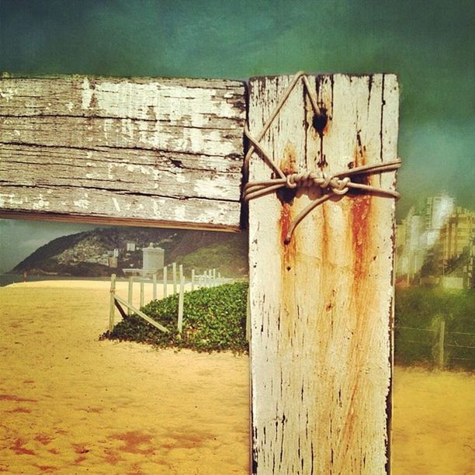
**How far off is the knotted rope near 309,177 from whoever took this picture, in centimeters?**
40.8

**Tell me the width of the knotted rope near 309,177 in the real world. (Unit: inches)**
4.3

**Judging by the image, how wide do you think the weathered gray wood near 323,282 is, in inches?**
3.8

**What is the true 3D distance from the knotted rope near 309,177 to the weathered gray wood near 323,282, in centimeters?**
7.4

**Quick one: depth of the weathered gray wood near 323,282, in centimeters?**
40.9

